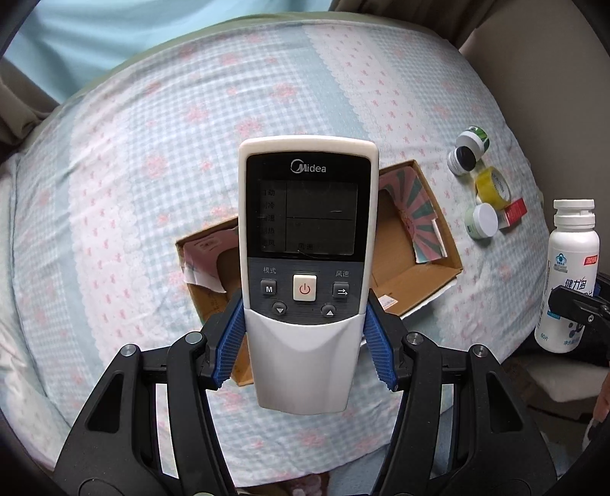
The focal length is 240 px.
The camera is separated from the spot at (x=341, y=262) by 9.0 centimeters.
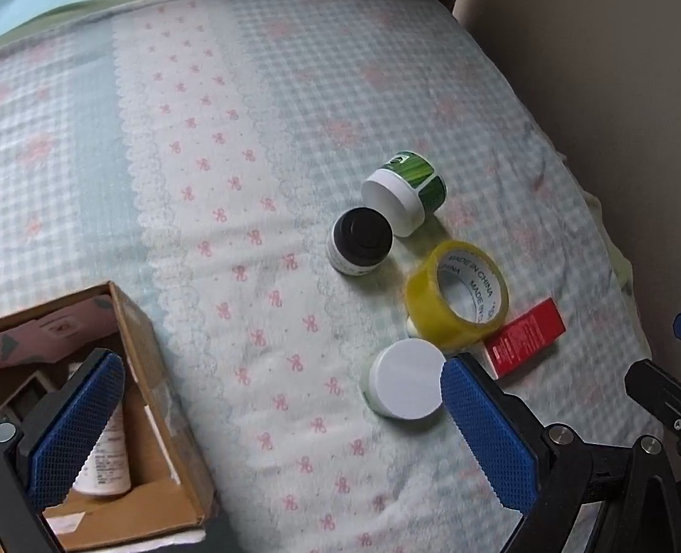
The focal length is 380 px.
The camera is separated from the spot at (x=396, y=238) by 37.8 centimeters.
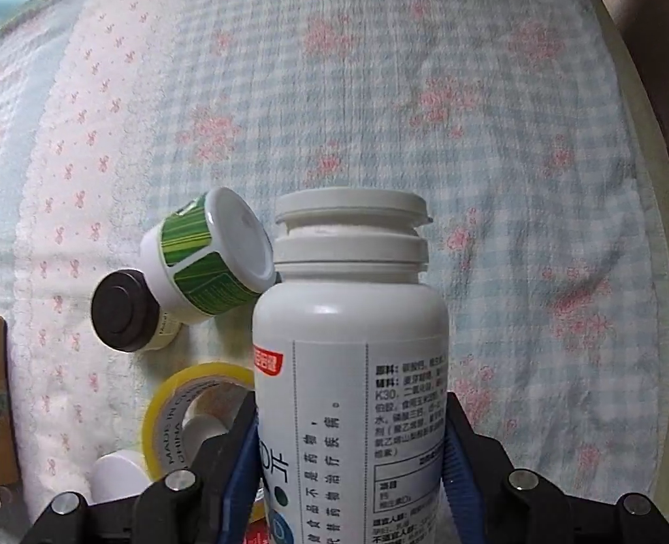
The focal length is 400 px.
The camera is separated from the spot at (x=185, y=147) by 32.5 centimeters.
